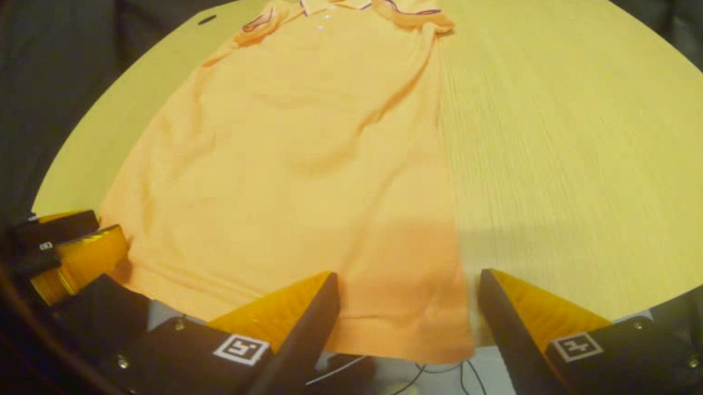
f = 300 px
Q1. Where along the depth axis is the shirt seen at column 306, row 146, counting from the camera in centimetres? Just the number. If it isn't there, say none.
A1. 22.5

Q2. Camera distance of the point at column 249, row 153 in centimetres? Just the number.
A2. 23.3

Q3. What depth would a depth sensor at the camera report for the table seen at column 600, row 127 in centimetres? Just the number. If it isn't there, say none.
A3. 17.4

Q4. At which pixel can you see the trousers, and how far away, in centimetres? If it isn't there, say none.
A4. none

Q5. Calculate the distance from the point at column 420, row 313 to the point at column 286, row 113. Answer in centimetres. Just the number.
A5. 21.3

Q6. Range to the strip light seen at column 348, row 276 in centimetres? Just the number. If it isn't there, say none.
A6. none

